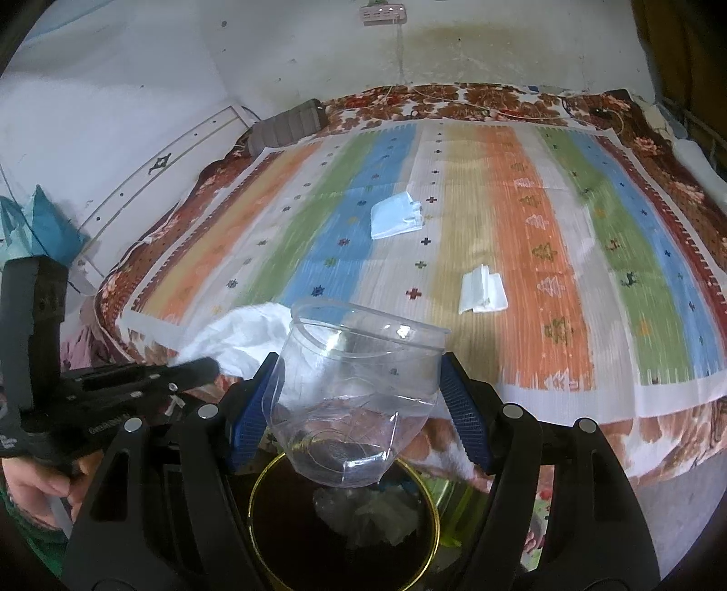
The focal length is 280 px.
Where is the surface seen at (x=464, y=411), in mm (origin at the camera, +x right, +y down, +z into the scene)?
(35, 42, 84)

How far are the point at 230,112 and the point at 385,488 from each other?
1.73 m

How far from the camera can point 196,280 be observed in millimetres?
536

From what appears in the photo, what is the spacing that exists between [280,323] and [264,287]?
310 mm

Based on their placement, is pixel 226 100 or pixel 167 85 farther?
pixel 226 100

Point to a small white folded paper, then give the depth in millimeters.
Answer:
(481, 290), 311 millimeters

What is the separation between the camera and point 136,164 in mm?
832

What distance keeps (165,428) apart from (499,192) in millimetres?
565

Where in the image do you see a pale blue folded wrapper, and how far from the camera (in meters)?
(394, 217), 0.464 meters

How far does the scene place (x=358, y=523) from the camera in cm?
34.3

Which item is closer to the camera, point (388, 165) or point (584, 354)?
point (584, 354)

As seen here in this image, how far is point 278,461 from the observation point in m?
0.31

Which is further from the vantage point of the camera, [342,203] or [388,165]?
[388,165]

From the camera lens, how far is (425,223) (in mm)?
461

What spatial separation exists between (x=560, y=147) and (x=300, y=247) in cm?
72.4

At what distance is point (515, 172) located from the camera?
1.631 ft

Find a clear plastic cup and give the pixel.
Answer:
(358, 391)

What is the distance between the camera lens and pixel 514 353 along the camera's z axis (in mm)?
269

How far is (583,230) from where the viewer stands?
35.0 cm

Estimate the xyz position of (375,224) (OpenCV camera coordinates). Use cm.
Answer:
(2.6, -11.1, 48.1)
